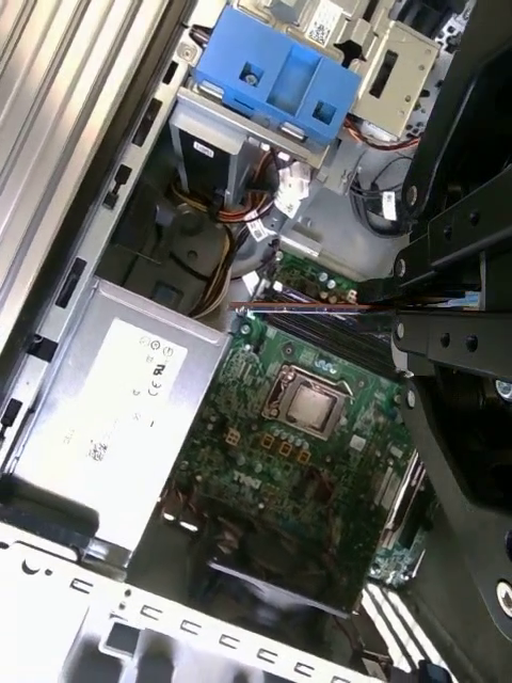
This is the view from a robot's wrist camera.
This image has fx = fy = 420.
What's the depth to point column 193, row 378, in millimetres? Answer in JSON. {"answer_mm": 231}
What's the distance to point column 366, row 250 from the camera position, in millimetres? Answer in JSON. {"answer_mm": 406}
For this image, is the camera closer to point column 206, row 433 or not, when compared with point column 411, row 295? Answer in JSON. {"answer": false}
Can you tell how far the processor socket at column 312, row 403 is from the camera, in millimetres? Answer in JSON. {"answer_mm": 380}
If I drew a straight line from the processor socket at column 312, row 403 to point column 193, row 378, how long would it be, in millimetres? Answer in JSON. {"answer_mm": 174}
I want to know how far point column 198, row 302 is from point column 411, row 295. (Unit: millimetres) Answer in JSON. {"answer_mm": 255}
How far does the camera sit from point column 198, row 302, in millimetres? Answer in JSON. {"answer_mm": 362}
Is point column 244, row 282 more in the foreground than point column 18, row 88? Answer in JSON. {"answer": false}
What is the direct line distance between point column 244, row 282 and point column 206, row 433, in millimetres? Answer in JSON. {"answer_mm": 140}
